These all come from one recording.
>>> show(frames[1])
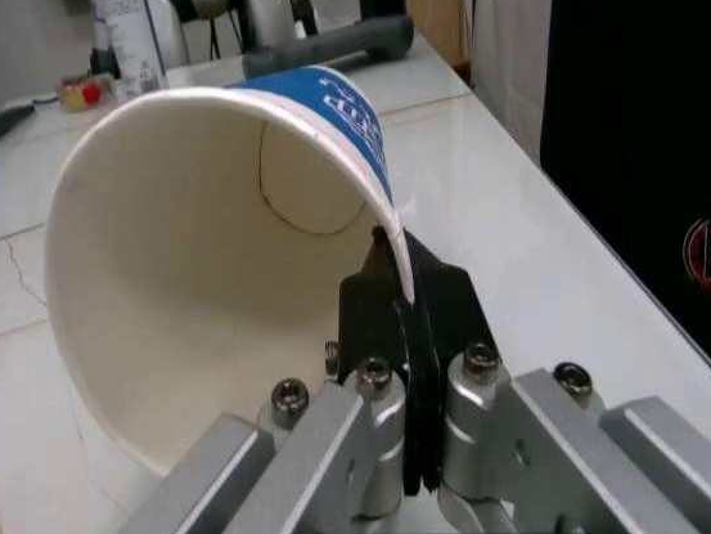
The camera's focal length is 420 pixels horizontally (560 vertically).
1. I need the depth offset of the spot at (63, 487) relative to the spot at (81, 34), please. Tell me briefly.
-201.1 centimetres.
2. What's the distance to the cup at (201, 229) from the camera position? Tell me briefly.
Close to 16.4 centimetres.
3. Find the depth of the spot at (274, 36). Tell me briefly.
86.6 centimetres, roughly.
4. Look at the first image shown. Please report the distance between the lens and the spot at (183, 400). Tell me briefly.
Estimated at 15.0 centimetres.
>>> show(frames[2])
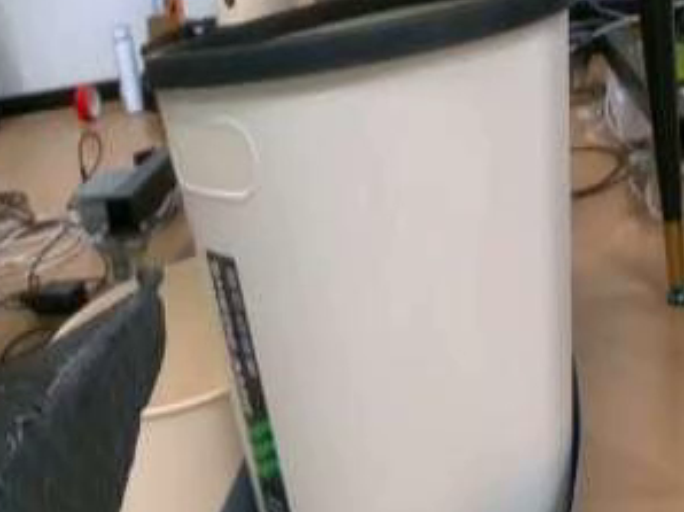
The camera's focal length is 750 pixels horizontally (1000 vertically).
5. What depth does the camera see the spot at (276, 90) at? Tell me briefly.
Around 31.1 centimetres.
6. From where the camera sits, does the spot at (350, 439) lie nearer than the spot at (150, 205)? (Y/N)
Y.
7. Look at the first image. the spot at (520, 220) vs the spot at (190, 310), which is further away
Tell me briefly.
The more distant is the spot at (520, 220).
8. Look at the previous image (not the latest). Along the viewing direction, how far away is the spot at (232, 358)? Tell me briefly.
I'd estimate 16.6 centimetres.
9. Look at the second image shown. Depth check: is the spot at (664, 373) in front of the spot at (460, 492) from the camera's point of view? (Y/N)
N.
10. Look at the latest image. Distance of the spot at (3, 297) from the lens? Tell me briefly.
Somewhere near 146.4 centimetres.
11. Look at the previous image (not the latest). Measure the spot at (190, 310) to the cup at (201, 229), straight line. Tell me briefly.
Just about 2.4 centimetres.
